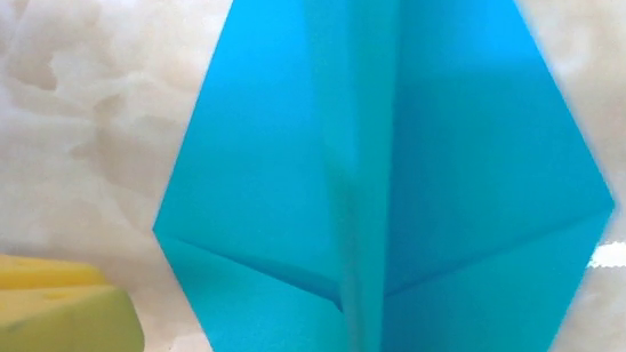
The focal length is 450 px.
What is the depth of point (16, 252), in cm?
11.7
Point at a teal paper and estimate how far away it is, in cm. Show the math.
Position in the image: (386, 167)
Edges: (187, 294), (568, 109)
Size in the image = sqrt((568 - 187)^2 + (294 - 109)^2) = 424 px
Real size ≈ 10.2 cm
Distance from the camera = focal length * real size / size in the image = 450 * 10.2 / 424 = 10.8 cm
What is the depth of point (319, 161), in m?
0.11
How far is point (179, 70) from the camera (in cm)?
11.0
